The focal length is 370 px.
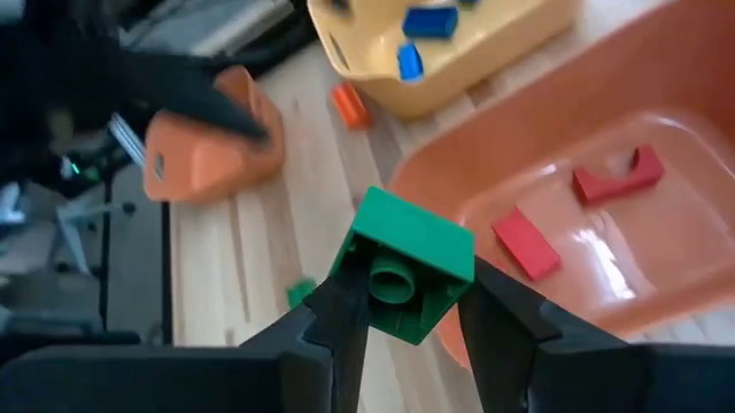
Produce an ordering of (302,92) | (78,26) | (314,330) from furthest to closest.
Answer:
(302,92) > (78,26) > (314,330)

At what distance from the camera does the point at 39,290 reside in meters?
1.886

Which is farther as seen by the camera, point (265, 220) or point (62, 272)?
point (62, 272)

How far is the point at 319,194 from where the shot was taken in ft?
1.576

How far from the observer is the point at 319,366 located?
56 millimetres

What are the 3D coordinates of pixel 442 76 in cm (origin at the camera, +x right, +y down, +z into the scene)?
(7.3, -13.6, 37.6)

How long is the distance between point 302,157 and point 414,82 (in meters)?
0.207

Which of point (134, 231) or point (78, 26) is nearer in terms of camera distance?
point (78, 26)

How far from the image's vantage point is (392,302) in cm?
9.8

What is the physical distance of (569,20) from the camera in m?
0.378

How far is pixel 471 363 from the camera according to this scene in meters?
0.091

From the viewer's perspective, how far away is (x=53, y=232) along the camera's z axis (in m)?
2.101

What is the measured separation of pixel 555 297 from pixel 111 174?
2.653 feet

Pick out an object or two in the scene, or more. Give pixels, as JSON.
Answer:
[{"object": "green block", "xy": [411, 263]}]

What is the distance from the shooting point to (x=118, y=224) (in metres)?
2.140

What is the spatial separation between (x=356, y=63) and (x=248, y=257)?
0.293 m

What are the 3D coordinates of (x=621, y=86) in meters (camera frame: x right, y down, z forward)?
(0.206, -0.102, 0.302)

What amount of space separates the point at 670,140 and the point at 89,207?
2.738m
